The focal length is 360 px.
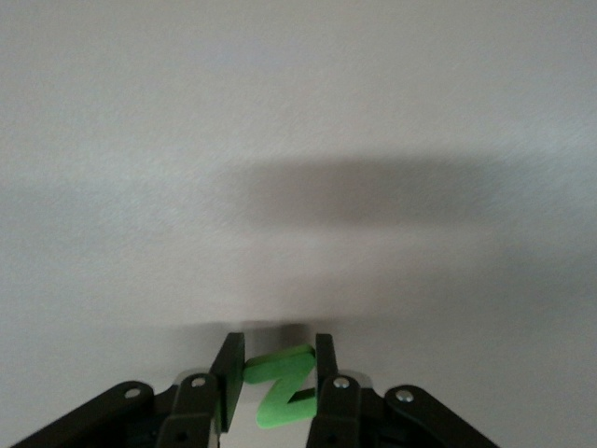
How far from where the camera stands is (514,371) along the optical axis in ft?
0.537

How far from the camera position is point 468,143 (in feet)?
0.499

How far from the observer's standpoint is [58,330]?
16.9cm

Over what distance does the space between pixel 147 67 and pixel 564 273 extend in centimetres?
20.2

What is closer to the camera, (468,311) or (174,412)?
(174,412)

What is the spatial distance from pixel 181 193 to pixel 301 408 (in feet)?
0.357

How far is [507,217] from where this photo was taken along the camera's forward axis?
0.155m

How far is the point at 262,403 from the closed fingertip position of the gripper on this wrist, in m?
0.018

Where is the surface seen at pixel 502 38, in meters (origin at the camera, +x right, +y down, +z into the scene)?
(0.082, -0.078, 0.147)

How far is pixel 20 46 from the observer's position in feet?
0.506

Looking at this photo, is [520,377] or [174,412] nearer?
[174,412]

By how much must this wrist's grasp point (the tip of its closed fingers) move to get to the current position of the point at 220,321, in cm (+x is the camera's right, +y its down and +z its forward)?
(-2.7, -1.9, 0.2)

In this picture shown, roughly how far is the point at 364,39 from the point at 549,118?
3.31 inches

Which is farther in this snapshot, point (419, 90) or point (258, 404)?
point (258, 404)

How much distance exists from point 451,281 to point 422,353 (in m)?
0.036

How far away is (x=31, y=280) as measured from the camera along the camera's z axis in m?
0.167

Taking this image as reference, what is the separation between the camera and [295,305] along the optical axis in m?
0.163

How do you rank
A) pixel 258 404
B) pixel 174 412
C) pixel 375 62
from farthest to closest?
pixel 258 404, pixel 375 62, pixel 174 412

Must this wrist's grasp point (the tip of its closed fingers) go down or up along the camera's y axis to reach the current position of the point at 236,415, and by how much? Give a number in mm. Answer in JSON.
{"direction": "down", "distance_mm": 27}

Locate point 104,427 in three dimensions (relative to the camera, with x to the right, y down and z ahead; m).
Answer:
(-0.054, 0.055, 0.098)

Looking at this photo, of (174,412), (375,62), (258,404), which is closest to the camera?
(174,412)

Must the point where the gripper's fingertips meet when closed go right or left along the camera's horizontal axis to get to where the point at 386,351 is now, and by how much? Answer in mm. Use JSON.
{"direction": "right", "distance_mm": 49}

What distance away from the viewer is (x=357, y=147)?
0.154 meters

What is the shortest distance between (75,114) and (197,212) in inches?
2.69

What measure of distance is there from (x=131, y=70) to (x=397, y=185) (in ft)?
0.408

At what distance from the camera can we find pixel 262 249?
0.528ft

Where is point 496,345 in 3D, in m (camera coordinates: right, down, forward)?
(0.088, 0.053, 0.162)
